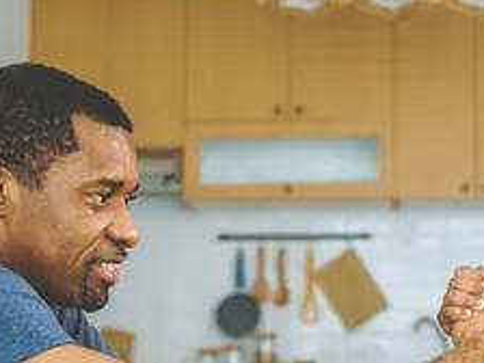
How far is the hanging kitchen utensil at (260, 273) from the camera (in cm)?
474.2
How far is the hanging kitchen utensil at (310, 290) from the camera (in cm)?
473.8
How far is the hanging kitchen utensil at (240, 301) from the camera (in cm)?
475.4
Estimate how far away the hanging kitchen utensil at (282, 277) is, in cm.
476.6
